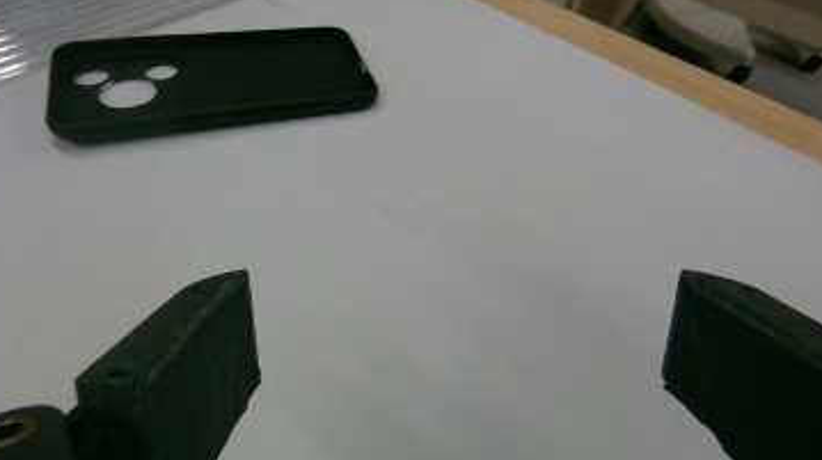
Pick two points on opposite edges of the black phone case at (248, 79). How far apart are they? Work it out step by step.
True size: about 17.0 cm
Edges: (49, 95), (366, 70)
Size in pixels = sqrt((366 - 49)^2 + (95 - 70)^2) = 318 px
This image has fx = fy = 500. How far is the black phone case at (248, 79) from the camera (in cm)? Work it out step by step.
Distance from the camera = focal length * true size / size in pixels = 500 * 17.0 / 318 = 26.7 cm
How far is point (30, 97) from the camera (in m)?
0.262
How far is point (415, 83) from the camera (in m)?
0.303
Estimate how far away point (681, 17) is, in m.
1.565
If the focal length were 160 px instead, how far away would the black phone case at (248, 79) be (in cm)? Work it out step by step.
Distance from the camera = focal length * true size / size in pixels = 160 * 17.0 / 318 = 8.6 cm
